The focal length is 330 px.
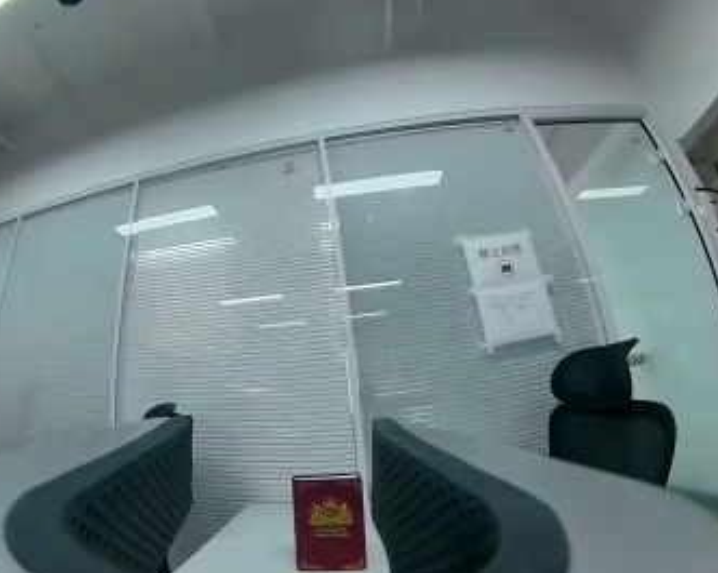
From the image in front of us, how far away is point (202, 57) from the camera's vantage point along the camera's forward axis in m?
1.814

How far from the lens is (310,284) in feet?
4.436

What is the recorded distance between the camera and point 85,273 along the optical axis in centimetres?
136.7

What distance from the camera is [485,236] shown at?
1.409 m

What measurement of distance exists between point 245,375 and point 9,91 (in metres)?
3.150

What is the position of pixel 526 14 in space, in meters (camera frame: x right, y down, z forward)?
(1.301, -1.871, 1.873)

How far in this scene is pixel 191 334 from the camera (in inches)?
50.61

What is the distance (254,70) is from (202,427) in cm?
203.0

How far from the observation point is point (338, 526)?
0.651 meters

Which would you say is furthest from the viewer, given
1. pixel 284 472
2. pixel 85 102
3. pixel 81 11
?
pixel 85 102

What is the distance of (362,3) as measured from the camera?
1.849m

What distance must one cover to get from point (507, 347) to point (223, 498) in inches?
48.87

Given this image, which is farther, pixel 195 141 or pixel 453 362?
pixel 195 141

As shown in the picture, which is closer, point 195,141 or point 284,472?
point 284,472

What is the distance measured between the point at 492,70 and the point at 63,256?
274.8cm

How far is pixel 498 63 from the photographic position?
1730 mm

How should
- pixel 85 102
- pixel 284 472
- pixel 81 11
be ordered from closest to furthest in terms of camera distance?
pixel 284 472 → pixel 81 11 → pixel 85 102

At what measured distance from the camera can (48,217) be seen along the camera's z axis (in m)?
1.484

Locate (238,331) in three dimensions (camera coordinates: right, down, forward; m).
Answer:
(-0.489, 0.194, 1.292)

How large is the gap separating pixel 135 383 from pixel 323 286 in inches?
37.40

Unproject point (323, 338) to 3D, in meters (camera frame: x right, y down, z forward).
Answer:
(-0.136, 0.205, 1.287)

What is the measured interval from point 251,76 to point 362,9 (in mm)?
961

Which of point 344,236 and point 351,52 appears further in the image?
point 351,52
